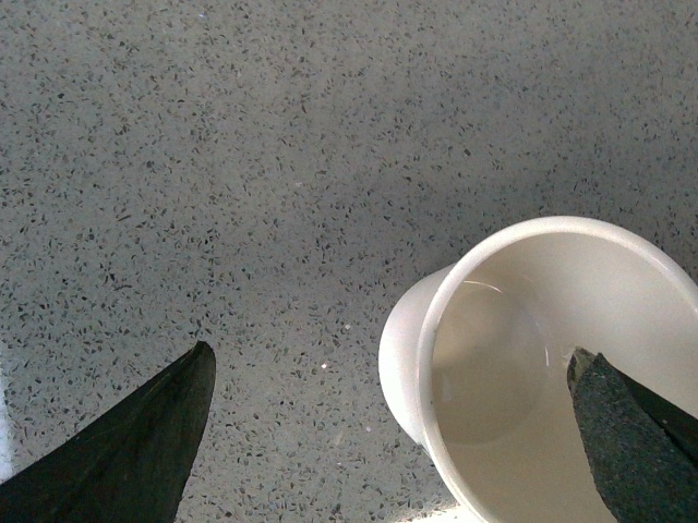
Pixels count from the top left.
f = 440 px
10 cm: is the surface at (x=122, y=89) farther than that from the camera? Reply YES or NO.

YES.

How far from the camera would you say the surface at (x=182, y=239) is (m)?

~0.193 m.

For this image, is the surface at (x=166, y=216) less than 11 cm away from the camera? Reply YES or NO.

NO.

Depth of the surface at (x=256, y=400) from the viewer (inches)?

~7.3 in.

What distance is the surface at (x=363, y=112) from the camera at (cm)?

~21.4 cm.

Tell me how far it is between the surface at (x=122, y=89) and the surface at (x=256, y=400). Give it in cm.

~15.7 cm.

